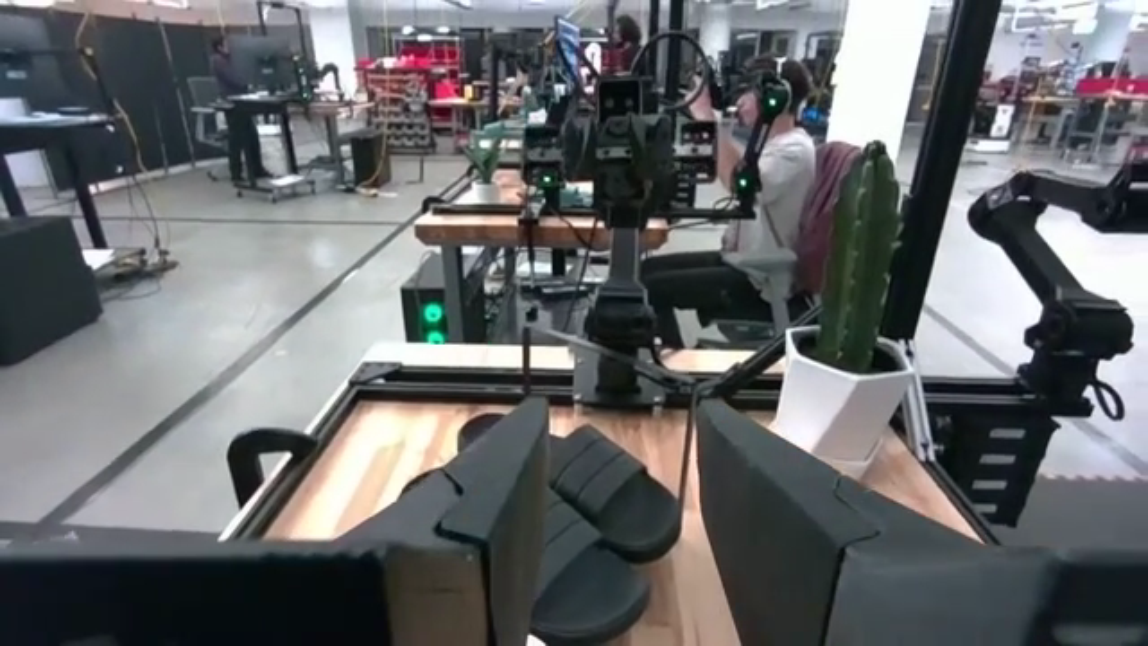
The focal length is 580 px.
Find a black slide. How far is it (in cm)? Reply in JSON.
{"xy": [600, 478], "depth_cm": 52.7}
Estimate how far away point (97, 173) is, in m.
3.774
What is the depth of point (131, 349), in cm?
298.8
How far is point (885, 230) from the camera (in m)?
0.604
